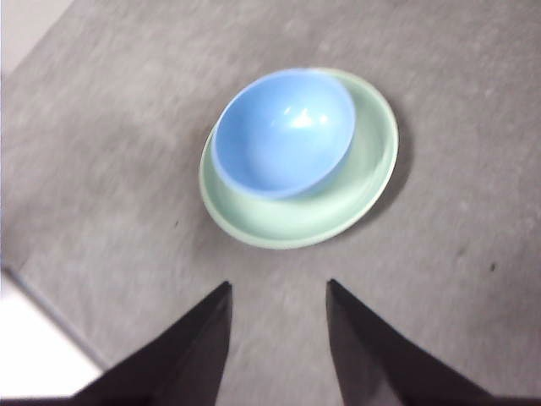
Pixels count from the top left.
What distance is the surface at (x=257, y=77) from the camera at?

18.2 in

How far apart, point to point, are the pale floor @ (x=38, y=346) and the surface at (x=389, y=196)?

15.4 in

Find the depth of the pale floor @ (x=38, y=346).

15.9 in

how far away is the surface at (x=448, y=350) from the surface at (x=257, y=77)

13.8 in

